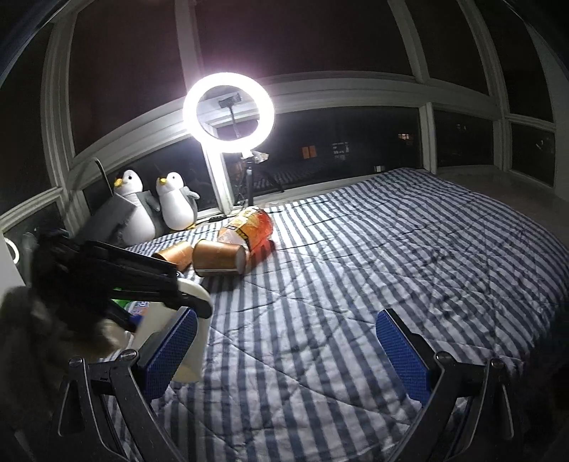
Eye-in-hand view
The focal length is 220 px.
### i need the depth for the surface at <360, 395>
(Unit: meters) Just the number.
0.170

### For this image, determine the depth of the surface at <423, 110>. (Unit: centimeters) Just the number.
68.3

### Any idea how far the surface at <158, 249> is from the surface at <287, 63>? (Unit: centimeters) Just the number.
76.8

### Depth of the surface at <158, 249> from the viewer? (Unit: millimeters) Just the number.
592

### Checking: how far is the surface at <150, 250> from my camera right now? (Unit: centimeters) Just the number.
59.3

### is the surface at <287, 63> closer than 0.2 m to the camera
No

